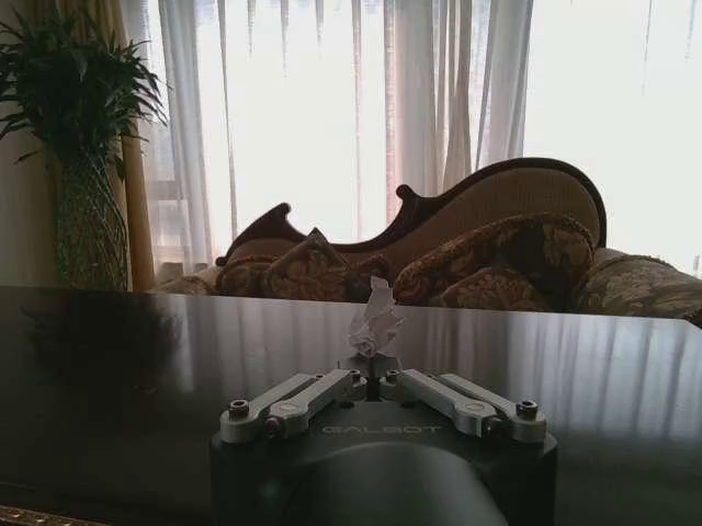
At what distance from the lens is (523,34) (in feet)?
7.054

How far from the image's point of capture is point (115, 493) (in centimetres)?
25.9

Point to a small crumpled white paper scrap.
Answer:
[372, 326]

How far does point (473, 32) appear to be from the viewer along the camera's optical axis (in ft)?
7.200

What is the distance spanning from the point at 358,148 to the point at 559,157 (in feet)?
3.483

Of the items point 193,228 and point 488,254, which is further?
point 193,228

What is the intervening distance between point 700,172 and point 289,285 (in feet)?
6.815

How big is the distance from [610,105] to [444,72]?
842mm

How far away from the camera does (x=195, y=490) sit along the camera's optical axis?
0.259 meters

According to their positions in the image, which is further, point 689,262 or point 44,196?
point 44,196

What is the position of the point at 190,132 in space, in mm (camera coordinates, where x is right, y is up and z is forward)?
(-948, 814, 2603)

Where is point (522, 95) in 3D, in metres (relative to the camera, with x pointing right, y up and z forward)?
(0.916, 0.879, 2.205)

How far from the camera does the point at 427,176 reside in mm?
2362

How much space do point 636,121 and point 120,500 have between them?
258.5 cm

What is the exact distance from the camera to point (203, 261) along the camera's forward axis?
274.3 cm

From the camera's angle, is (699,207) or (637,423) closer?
(637,423)

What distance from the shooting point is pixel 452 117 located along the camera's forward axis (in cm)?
227.5

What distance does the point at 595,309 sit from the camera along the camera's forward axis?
4.165ft
